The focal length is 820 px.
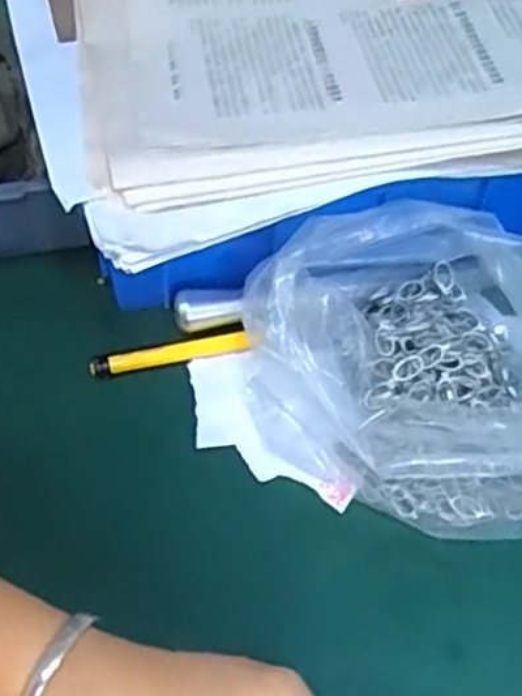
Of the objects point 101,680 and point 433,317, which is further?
point 433,317

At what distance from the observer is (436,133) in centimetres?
35.9

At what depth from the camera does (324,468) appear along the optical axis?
0.387 meters

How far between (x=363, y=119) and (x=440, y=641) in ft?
0.753

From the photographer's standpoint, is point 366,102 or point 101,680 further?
point 366,102

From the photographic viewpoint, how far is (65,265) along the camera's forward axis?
18.04 inches

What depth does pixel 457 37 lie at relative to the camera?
39.6 cm

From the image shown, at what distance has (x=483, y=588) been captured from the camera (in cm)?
36.1

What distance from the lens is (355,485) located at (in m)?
0.382

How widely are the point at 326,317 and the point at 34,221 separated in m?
0.162

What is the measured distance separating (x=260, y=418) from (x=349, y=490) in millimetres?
55

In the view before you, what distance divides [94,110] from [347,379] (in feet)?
0.544

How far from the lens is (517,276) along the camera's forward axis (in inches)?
15.83

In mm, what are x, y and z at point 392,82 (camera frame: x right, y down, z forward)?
(60, -120, 377)

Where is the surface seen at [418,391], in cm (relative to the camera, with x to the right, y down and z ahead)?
(7.3, 2.0, 37.8)

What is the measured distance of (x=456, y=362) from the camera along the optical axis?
1.262 feet

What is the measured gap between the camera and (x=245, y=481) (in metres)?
0.385

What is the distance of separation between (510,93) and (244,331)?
0.552ft

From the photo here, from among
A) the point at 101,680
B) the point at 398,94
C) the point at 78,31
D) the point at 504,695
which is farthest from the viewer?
the point at 78,31

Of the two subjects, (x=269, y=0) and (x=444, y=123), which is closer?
(x=444, y=123)

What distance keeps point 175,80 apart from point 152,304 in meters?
0.114

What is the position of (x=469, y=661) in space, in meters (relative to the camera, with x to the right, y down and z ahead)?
(0.089, 0.135, 0.343)

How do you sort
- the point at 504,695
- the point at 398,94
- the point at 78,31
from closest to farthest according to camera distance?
the point at 504,695 → the point at 398,94 → the point at 78,31
